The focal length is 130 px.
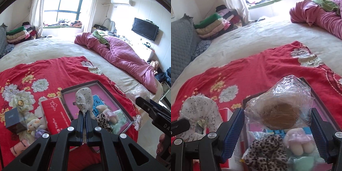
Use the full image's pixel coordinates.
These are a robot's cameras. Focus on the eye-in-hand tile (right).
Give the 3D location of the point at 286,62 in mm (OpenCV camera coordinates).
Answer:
(136, -105, 558)

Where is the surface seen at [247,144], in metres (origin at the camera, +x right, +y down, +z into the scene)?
(-0.029, 0.154, 0.307)

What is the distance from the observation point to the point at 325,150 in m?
0.066

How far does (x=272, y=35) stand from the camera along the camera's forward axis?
3.185ft

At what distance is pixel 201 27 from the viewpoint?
1.756 m

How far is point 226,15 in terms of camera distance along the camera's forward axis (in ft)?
7.001

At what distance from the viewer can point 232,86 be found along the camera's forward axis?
1.929 ft

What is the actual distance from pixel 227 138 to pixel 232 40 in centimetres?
135.3

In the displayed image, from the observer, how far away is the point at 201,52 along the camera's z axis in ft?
4.593

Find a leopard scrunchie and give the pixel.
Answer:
[267, 153]

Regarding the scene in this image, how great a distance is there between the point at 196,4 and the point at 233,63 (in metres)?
2.647

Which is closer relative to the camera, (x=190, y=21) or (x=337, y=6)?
(x=337, y=6)

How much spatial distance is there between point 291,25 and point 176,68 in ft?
4.020

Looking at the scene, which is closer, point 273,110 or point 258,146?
point 273,110

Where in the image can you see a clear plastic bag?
(282,105)

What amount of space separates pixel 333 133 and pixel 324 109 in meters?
0.254

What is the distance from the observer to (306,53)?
0.575m

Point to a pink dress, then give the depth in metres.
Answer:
(298,141), 0.225 metres

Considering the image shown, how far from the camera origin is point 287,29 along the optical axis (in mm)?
965

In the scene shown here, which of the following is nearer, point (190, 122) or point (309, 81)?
point (190, 122)
